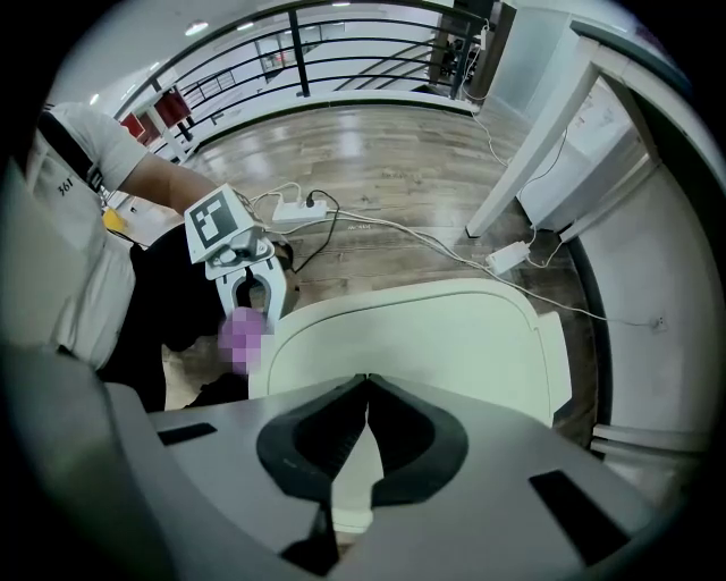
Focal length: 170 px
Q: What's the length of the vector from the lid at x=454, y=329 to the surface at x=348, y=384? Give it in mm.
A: 101
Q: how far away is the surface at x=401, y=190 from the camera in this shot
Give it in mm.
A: 703
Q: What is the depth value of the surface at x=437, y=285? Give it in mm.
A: 146
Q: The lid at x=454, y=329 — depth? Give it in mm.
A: 139
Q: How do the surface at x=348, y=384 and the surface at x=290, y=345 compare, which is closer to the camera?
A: surface at x=348, y=384
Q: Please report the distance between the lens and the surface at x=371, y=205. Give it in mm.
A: 671
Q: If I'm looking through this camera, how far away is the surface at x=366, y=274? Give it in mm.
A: 579
